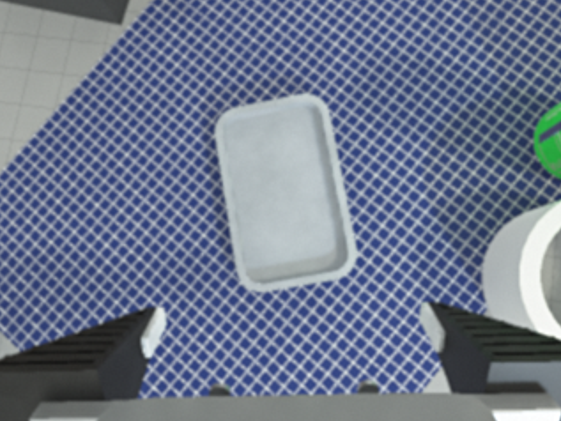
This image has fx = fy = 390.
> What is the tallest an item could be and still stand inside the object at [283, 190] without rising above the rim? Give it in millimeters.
8
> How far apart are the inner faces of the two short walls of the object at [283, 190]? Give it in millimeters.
115
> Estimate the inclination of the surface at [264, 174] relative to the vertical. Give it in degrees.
90
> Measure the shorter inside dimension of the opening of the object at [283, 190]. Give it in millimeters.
67
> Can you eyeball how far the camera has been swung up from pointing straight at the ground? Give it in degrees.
12
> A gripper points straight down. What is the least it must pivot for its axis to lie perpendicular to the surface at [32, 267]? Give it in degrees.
0
